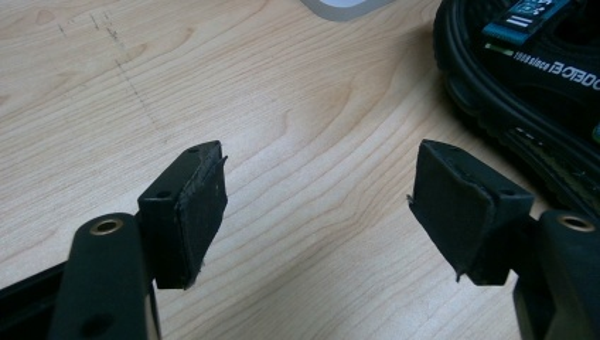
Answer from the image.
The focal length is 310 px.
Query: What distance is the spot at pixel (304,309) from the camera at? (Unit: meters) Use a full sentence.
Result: The spot at pixel (304,309) has a depth from the camera of 0.141 meters.
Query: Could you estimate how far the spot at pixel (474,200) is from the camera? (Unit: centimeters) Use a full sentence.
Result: The camera sees the spot at pixel (474,200) at a depth of 7.6 centimeters.
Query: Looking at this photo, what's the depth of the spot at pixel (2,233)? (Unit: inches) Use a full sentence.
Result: The camera is separated from the spot at pixel (2,233) by 5.7 inches.
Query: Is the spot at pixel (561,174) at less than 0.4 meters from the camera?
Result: yes
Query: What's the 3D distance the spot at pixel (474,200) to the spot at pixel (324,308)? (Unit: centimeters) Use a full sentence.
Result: A string stretched from the spot at pixel (474,200) to the spot at pixel (324,308) would measure 9.3 centimeters.
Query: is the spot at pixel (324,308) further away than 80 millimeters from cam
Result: yes
